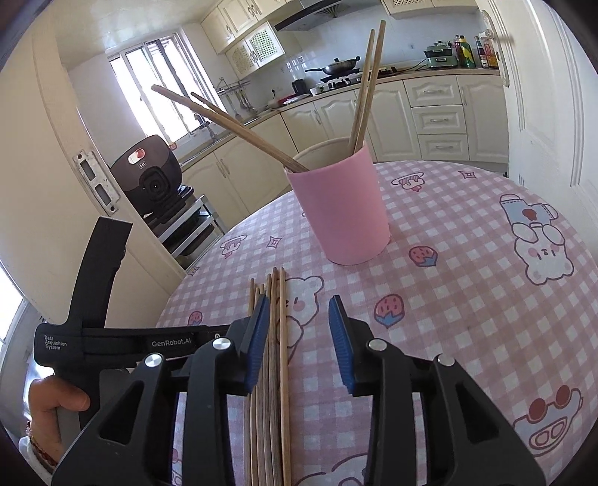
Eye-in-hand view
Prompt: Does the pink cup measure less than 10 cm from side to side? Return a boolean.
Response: True

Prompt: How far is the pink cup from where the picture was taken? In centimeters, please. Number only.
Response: 18.4

